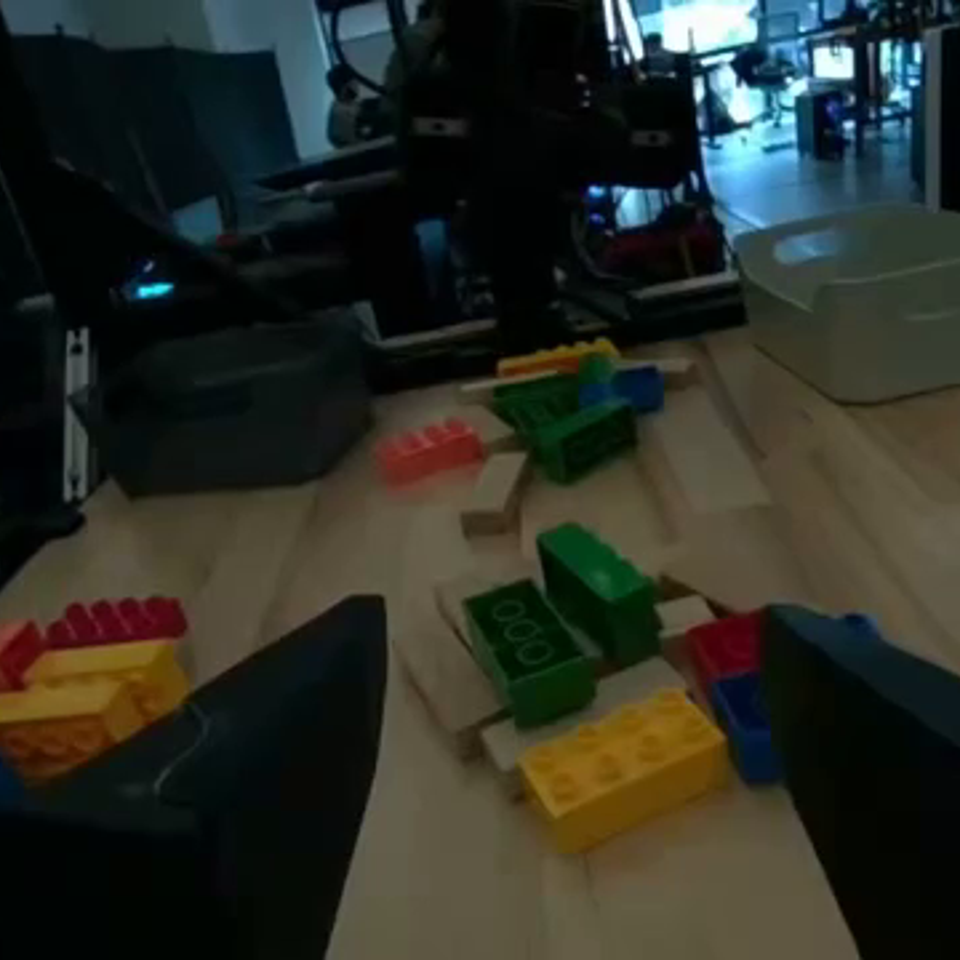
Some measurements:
<question>Which horizontal direction does the green brick near <537, 665> take toward the small blue brick near <740, 705> in this image, right or left?</question>
<answer>right</answer>
<question>Is the small blue brick near <740, 705> closer to the camera or farther from it than the white bin near <886, 289>?</question>
<answer>closer</answer>
<question>in the photo, does the white bin near <886, 289> have to go down or up to get to the small blue brick near <740, 705>?</question>
<answer>down</answer>
<question>In the frame, is the white bin near <886, 289> to the right or to the left of the green brick near <537, 665>?</question>
<answer>right</answer>
<question>Is the white bin near <886, 289> a place that the green brick near <537, 665> reaches by moving closer to the camera or farther from the camera?</question>
<answer>farther</answer>
<question>Is the green brick near <537, 665> too wide for the robot's fingers, which open to 8 centimetres?</question>
<answer>nope</answer>
<question>When the white bin near <886, 289> is moved to the green brick near <537, 665>, is the motion up or down in the image?</question>
<answer>down</answer>
